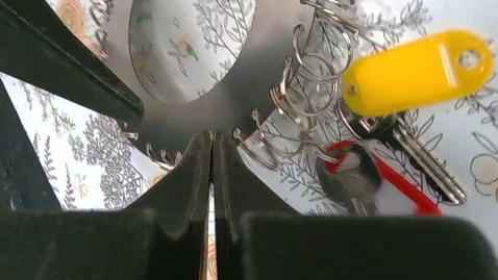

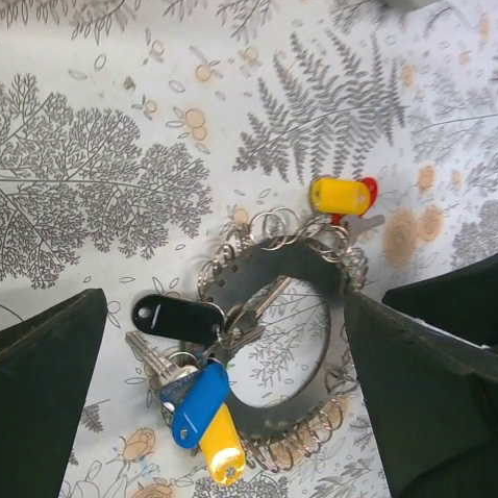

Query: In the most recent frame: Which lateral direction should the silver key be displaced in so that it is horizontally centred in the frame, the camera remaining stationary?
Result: right
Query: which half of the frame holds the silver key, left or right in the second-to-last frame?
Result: right
